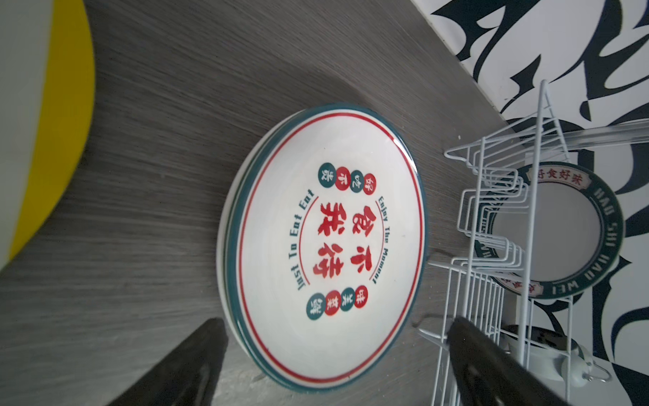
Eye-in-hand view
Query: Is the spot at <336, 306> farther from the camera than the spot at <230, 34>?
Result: Yes
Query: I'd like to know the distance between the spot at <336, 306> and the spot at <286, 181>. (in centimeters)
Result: Roughly 10.7cm in a straight line.
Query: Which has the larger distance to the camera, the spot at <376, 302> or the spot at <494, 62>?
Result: Looks like the spot at <494, 62>.
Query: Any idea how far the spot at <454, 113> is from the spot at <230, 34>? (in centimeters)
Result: It comes to 33.9cm.
